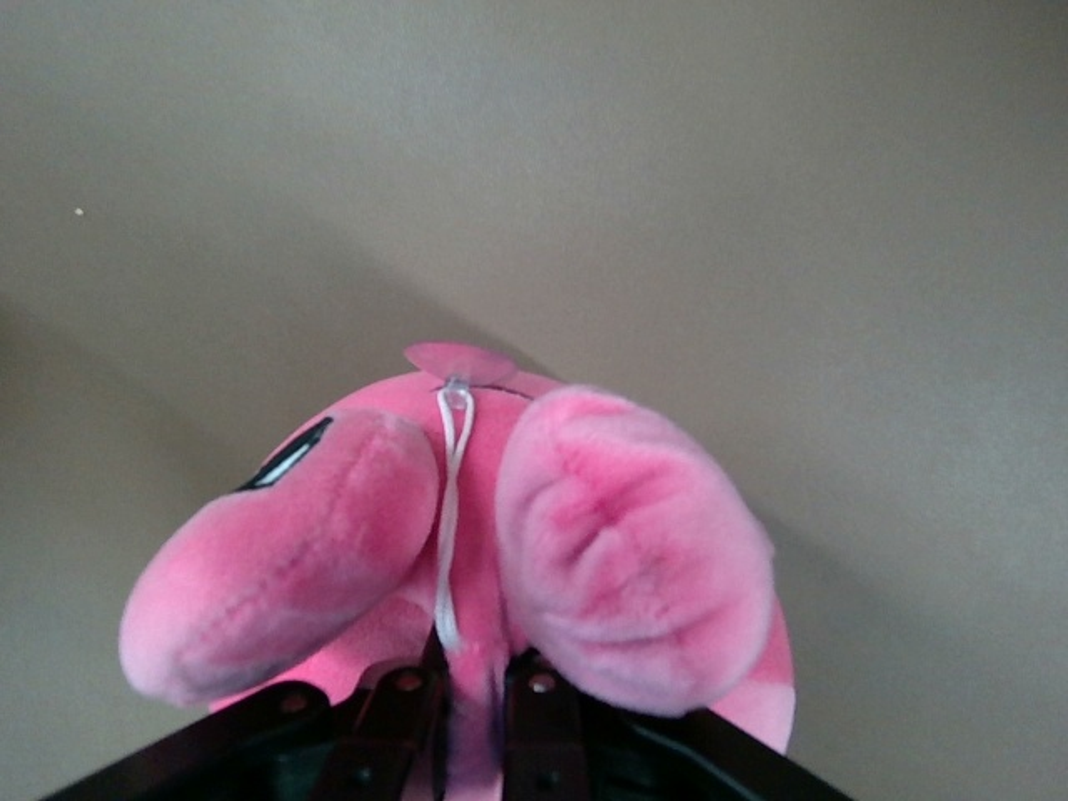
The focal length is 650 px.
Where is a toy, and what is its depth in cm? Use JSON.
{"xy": [539, 563], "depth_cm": 11.1}
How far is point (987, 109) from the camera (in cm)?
22.1
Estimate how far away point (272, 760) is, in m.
0.10
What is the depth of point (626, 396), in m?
0.25
